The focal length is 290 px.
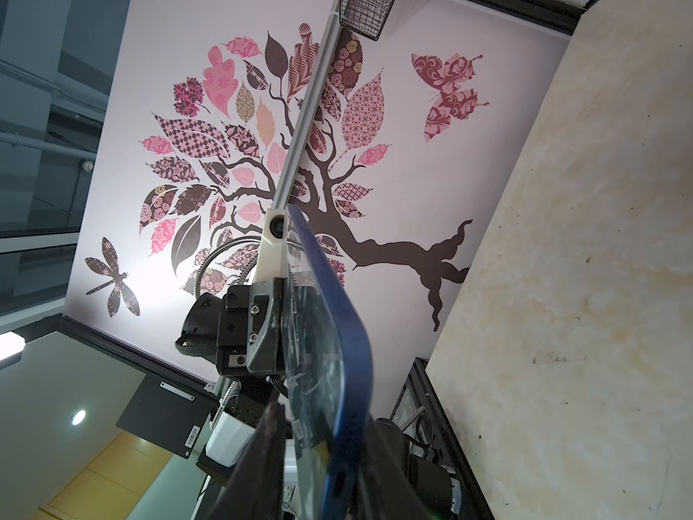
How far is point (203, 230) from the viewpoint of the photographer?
69.9 centimetres

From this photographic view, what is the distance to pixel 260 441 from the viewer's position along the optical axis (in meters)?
0.073

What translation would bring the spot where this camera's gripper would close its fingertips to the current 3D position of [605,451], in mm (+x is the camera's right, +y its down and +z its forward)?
(229, 105, 187)

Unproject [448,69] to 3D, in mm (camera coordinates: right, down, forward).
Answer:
(219, -389, 648)

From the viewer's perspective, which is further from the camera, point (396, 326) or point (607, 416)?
point (396, 326)

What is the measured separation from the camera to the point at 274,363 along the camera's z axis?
8.60 inches

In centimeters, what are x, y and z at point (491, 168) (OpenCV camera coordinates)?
(31.3, -19.0, 67.5)

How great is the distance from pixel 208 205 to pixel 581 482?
746 millimetres

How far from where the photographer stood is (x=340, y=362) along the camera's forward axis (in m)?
0.065

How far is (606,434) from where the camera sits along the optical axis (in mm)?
287

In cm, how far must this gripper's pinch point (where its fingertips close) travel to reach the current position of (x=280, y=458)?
1.8

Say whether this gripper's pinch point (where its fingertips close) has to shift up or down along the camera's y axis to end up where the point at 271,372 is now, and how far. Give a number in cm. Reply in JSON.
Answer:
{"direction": "down", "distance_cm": 3.4}

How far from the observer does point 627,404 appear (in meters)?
0.280

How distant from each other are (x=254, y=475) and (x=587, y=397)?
0.359 m

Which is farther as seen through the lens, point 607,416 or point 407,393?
point 407,393

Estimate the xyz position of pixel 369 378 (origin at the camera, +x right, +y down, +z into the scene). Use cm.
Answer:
(0.4, 2.3, 6.4)

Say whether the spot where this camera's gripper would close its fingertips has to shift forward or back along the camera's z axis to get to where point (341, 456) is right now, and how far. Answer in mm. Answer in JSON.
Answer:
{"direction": "back", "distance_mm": 27}

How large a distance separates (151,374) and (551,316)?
2.845 ft

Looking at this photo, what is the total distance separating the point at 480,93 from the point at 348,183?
0.332 metres

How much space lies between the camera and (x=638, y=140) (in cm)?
35.8

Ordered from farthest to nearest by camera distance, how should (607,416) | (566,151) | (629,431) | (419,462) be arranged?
(566,151) → (419,462) → (607,416) → (629,431)

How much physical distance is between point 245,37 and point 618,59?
672mm

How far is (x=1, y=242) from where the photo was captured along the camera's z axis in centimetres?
148.6

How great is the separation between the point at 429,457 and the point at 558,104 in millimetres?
596

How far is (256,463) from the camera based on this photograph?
0.219 feet

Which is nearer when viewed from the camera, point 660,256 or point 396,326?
point 660,256

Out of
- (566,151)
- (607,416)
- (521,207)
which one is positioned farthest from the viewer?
(521,207)
